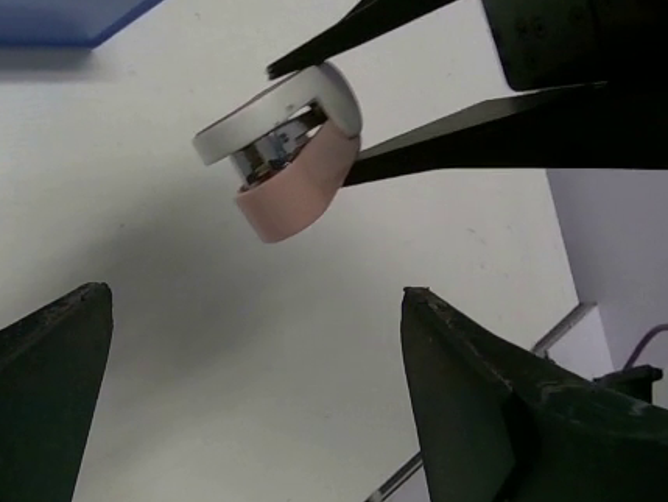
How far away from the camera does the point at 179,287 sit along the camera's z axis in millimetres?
336

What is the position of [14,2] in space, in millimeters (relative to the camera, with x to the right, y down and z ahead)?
(-132, -103, 238)

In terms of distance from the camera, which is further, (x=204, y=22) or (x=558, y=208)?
(x=558, y=208)

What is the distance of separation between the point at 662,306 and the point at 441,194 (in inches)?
15.82

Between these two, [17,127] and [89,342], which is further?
[17,127]

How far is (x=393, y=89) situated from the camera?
0.54 m

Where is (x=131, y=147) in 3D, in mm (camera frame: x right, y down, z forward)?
(-111, -57, 325)

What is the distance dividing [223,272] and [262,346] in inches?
2.11

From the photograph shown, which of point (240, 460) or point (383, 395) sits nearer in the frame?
point (240, 460)

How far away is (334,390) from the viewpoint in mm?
423

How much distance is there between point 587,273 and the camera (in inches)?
32.98

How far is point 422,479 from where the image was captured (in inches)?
18.92

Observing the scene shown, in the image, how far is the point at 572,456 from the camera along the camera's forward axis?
66mm

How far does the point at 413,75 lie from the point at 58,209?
38.4 centimetres

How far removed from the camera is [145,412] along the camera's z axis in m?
0.31

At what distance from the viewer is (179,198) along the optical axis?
13.58 inches

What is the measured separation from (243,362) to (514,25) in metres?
0.24

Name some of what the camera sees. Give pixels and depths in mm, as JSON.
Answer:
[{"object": "faintly lined white worktop", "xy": [22, 225], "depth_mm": 272}]
